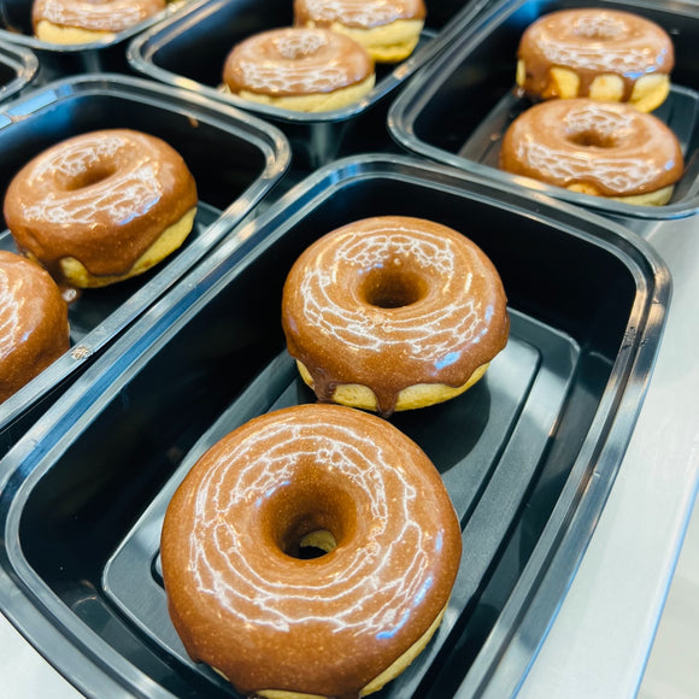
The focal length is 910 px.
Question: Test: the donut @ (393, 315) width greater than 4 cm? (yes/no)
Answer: yes

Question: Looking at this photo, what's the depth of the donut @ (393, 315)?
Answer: 33.5 cm

